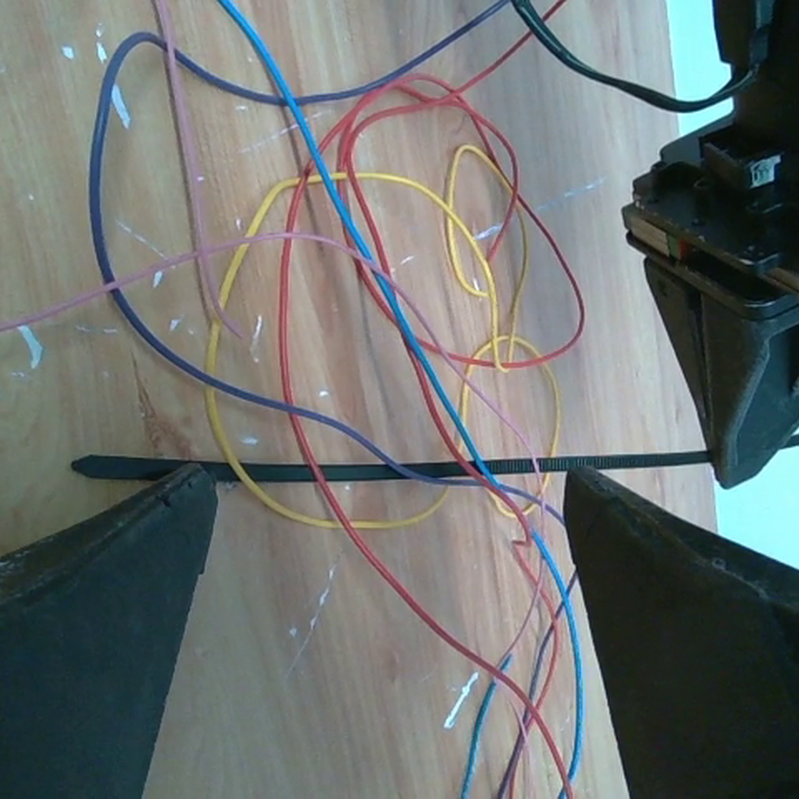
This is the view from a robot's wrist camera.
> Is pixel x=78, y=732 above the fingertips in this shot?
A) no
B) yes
A) no
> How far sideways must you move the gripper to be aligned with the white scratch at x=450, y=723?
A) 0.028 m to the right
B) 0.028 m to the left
A) 0.028 m to the right
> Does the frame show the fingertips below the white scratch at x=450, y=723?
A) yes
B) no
B) no
